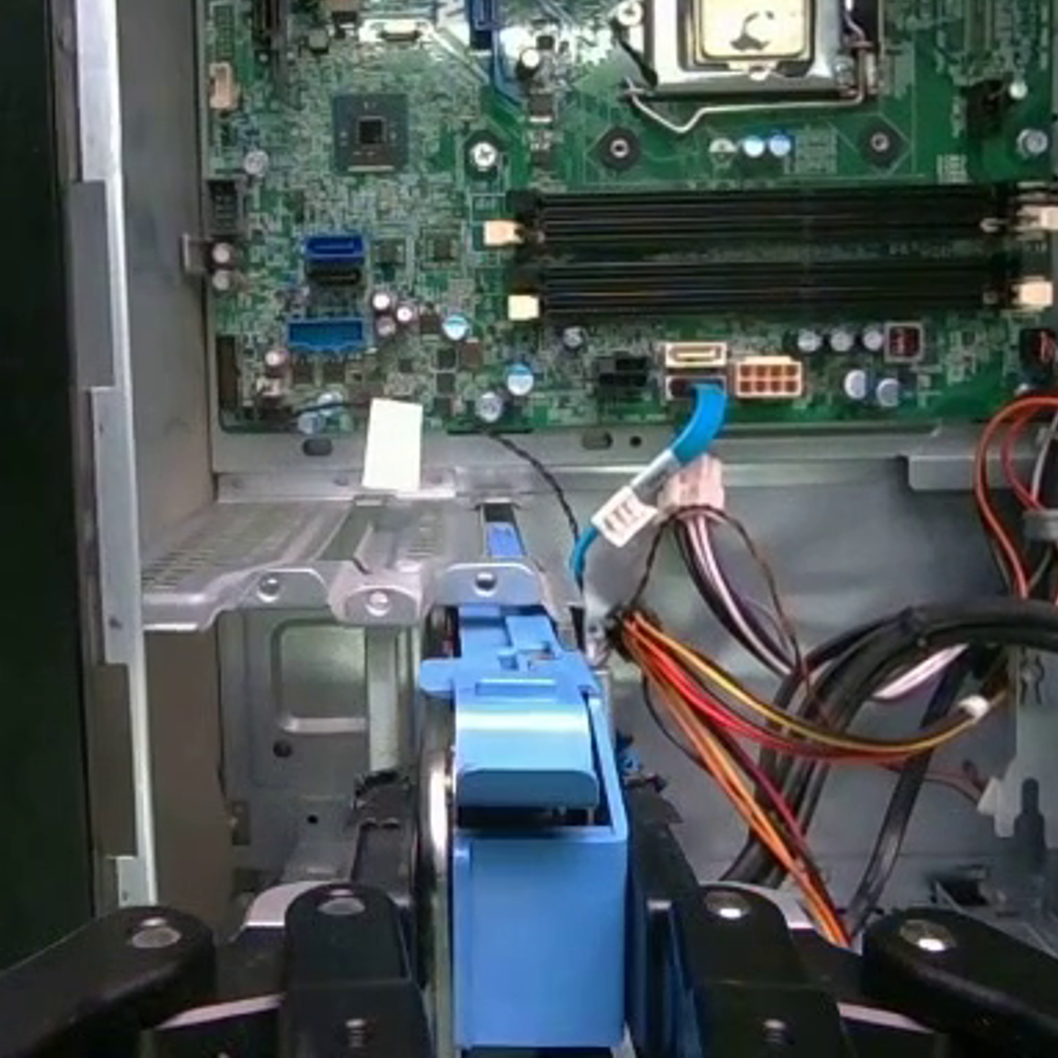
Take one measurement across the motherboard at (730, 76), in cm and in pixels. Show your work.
True size ~ 24.4 cm
Edge pixels: (204, 83), (1050, 73)
Size in the image = sqrt((1050 - 204)**2 + (83 - 73)**2) = 846 px
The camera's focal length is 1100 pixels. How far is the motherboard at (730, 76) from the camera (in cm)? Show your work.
Distance = focal length * true size / size in the image = 1100 * 24.4 / 846 = 31.7 cm
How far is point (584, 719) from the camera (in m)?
0.133
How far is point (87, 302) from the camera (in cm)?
17.0
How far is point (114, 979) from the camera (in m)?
0.095
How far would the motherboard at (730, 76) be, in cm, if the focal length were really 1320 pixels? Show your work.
Distance = focal length * true size / size in the image = 1320 * 24.4 / 846 = 38.1 cm
